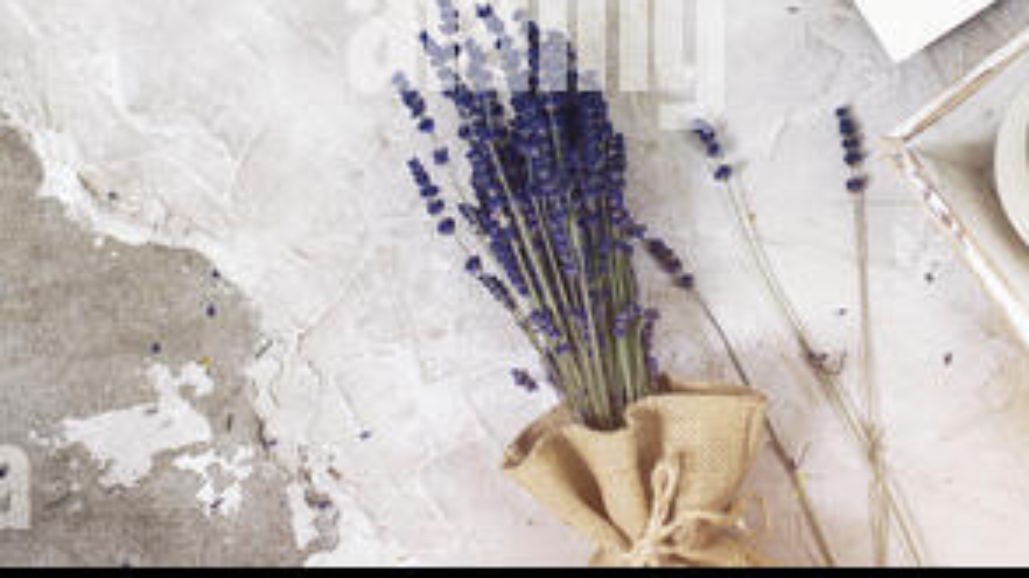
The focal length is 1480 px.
Judging by eye, the lavender sprig at <813, 359> is 55 centimeters from the camera.
Measured across, the burlap wrap at <652, 478> comes to 8 centimeters.
The dried lavender stem at <824, 380> has a depth from the camera of 55 centimeters.
